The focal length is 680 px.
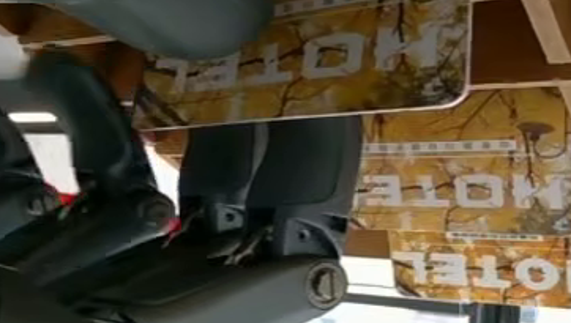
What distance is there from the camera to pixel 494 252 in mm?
175

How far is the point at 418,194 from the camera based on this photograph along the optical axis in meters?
0.139

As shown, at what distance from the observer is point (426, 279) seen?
0.181 m

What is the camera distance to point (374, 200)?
14.0 centimetres
